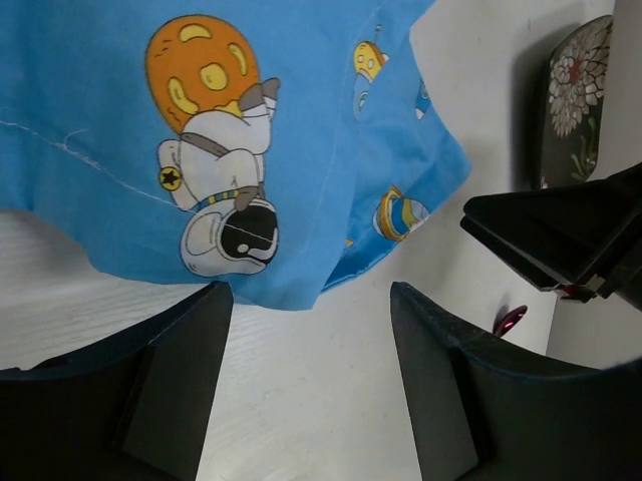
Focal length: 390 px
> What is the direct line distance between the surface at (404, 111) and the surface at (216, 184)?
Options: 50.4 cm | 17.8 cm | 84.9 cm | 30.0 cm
17.8 cm
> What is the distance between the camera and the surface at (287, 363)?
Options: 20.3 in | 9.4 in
9.4 in
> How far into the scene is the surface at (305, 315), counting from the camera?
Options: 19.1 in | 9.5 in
9.5 in
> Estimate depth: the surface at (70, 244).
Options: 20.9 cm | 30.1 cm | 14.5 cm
14.5 cm
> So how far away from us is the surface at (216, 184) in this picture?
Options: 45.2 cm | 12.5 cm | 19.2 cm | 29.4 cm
12.5 cm
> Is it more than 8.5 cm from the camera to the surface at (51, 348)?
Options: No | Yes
Yes
